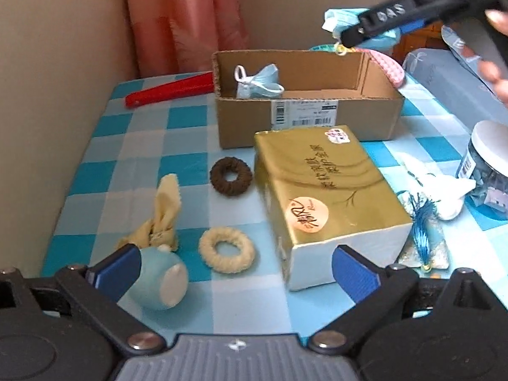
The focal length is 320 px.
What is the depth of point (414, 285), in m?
0.078
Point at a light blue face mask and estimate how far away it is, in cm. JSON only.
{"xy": [260, 87], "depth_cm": 32.2}
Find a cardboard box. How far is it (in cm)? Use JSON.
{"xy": [330, 88], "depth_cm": 45.6}
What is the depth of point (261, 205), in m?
0.301
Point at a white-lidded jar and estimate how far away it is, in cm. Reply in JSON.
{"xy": [501, 161], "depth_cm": 23.0}
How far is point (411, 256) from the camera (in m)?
0.227
